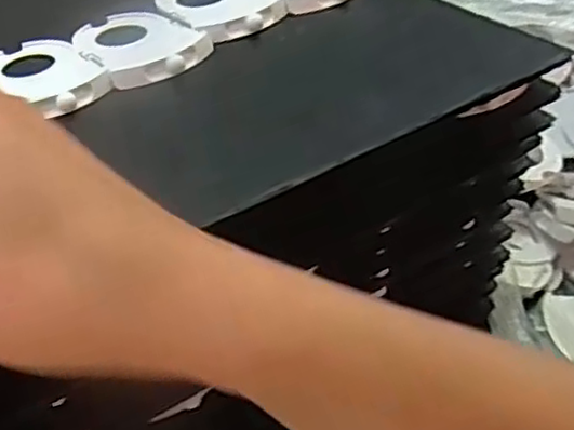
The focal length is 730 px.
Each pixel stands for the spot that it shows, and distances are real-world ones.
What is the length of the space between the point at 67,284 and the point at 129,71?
20.0cm

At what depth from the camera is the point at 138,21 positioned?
397 mm

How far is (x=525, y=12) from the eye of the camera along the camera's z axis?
1.824 ft

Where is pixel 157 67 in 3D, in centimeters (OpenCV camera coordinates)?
(-6.6, -7.3, 35.3)

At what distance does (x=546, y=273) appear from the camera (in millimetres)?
518

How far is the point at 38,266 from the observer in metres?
0.168

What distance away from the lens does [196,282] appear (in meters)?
0.178

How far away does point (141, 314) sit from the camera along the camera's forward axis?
6.92 inches

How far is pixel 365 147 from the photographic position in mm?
314

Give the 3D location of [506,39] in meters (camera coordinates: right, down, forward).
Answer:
(0.105, -0.088, 0.382)

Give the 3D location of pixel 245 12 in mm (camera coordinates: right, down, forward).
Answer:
(-24, -110, 389)

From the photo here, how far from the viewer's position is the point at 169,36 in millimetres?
374

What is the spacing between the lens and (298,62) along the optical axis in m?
0.380
